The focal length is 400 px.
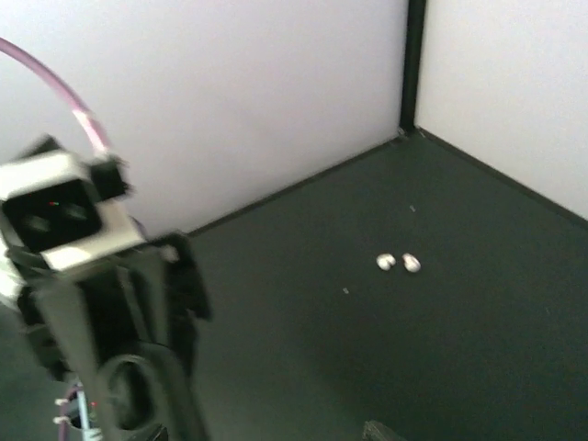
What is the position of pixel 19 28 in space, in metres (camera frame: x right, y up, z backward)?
(-0.371, 0.260, -0.500)

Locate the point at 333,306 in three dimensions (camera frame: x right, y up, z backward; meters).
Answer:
(0.061, -0.135, -0.633)

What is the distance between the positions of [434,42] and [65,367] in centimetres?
86.4

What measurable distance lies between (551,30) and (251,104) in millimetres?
485

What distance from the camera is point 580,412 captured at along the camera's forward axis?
1.629 feet

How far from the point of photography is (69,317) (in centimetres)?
18.6

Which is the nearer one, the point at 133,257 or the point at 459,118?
the point at 133,257

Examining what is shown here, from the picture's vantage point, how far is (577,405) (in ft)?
1.647

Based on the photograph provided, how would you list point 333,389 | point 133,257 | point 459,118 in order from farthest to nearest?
1. point 459,118
2. point 333,389
3. point 133,257

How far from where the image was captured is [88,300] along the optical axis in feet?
0.658

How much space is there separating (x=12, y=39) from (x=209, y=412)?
0.575 meters

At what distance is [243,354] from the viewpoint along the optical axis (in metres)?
0.588

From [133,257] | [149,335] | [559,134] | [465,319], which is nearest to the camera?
[149,335]

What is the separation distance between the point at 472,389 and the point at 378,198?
0.382 meters

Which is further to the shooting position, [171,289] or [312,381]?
[312,381]

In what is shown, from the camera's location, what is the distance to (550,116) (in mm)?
692

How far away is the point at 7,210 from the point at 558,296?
68.2 cm

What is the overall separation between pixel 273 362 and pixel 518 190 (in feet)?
1.815

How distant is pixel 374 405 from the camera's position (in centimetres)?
51.9

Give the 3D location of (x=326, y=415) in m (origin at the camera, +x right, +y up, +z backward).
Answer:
(0.041, -0.251, -0.515)

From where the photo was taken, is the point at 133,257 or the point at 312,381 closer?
the point at 133,257

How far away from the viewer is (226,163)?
31.40 inches

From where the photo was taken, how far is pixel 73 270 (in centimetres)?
20.9
